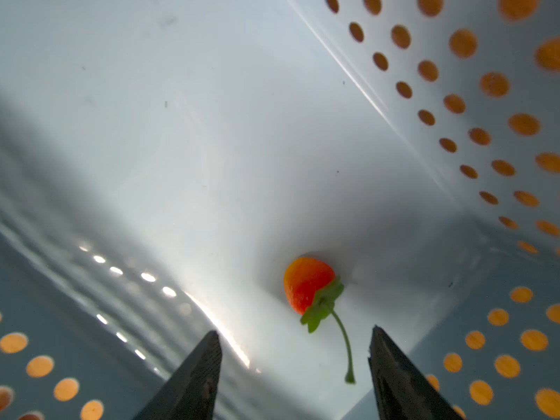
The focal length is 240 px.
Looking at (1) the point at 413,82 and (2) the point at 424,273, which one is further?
(2) the point at 424,273

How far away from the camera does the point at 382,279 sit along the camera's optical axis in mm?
127

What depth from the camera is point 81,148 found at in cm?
11.5

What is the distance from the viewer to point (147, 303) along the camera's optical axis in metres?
0.125

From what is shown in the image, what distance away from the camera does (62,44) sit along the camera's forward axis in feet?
0.366

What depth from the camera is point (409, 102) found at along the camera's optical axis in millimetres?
105

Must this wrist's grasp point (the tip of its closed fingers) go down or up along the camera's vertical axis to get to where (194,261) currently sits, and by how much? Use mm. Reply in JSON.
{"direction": "up", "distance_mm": 25}

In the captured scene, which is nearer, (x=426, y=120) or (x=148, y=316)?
(x=426, y=120)

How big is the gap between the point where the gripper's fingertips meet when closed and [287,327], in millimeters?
35

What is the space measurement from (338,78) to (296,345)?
13.3 cm

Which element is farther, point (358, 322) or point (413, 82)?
point (358, 322)

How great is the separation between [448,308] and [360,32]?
13.6cm

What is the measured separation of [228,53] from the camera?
0.115 metres

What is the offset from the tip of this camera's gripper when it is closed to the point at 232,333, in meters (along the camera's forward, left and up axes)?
(0.033, 0.029, -0.012)

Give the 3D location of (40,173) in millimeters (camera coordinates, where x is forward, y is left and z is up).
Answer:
(115, 114, 16)

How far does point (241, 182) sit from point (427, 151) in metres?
0.094

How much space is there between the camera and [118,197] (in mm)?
118

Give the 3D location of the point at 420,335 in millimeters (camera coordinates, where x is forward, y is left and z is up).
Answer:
(127, -77, -64)

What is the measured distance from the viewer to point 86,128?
11.4 cm

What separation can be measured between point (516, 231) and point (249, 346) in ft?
0.471

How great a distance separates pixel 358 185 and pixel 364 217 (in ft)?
0.054

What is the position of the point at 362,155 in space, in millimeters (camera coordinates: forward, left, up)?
(120, -42, 26)

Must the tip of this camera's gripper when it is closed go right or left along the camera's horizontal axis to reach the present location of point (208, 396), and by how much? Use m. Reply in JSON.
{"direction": "left", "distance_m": 0.030}

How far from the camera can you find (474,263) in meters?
0.125

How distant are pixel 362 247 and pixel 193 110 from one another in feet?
0.354
